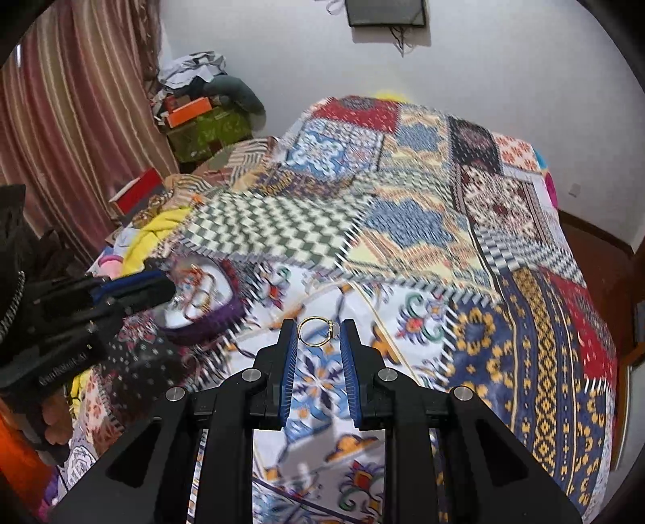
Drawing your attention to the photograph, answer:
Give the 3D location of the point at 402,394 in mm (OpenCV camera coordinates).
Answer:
(27, 40, 67)

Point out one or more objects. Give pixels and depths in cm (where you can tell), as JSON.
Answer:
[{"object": "striped curtain", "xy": [72, 120]}, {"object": "patchwork bedspread", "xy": [443, 225], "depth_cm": 31.3}, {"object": "thin gold ring", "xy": [331, 324]}]

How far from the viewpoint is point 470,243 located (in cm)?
31.0

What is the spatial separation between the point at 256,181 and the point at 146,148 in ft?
4.885

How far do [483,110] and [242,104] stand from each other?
1.466 meters

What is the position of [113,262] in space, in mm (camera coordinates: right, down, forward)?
(-578, -11, 548)

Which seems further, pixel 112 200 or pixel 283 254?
pixel 112 200

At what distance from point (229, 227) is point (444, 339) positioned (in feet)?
0.976

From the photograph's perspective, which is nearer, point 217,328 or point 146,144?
point 217,328

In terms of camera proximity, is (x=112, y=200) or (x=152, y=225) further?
(x=112, y=200)

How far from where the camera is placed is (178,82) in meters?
1.071

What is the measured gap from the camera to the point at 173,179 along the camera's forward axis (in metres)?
0.888

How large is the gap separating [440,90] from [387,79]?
0.965 feet

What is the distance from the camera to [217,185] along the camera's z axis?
884 mm

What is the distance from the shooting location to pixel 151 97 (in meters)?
1.276

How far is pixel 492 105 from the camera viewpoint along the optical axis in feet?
2.748

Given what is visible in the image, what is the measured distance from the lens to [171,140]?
1.369 metres

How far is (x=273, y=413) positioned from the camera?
0.065 m
